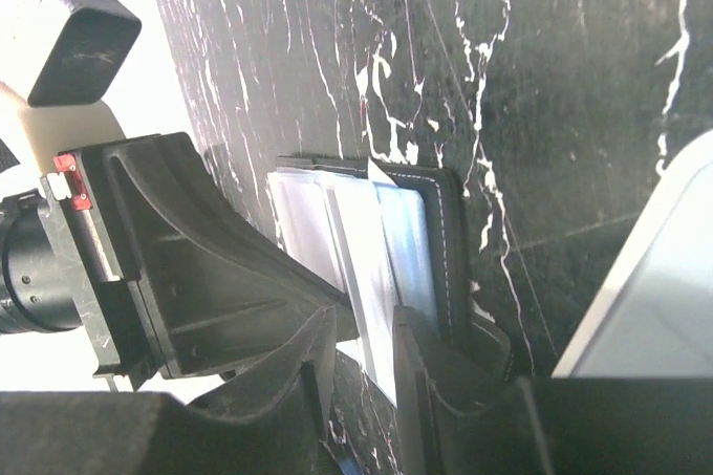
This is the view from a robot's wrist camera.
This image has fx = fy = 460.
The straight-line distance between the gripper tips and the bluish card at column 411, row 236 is 3.1 centimetres.
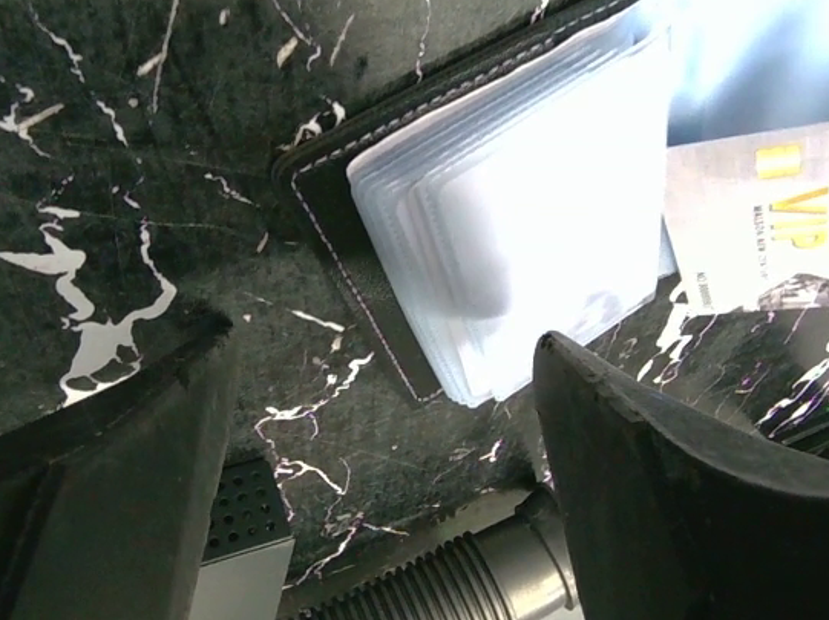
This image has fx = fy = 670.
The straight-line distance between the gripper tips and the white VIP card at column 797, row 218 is 10.7 centimetres.
